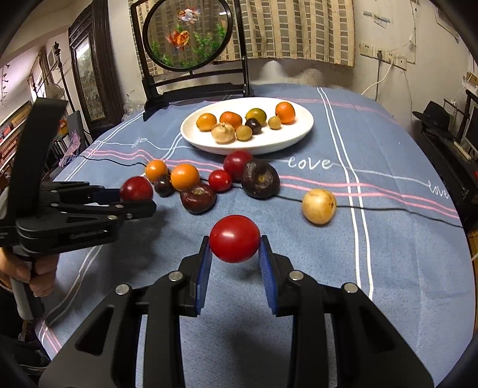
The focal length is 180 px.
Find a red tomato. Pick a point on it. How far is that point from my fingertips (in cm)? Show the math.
Where the fingertips would meet: at (238, 245), depth ≈ 12.9 cm
Red tomato: at (234, 238), depth ≈ 11.0 cm
Forward = object depth − fingertip depth = 11.0 − 12.9 = -1.9 cm
Right of the fingertips ≈ -0.2 cm
Down from the fingertips ≈ -1.0 cm
Straight-line distance = √(forward² + right² + down²) = √((-1.9)² + (-0.2)² + (-1.0)²) = 2.2 cm
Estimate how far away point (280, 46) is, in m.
0.733
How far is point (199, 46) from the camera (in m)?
0.402
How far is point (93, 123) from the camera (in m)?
1.360
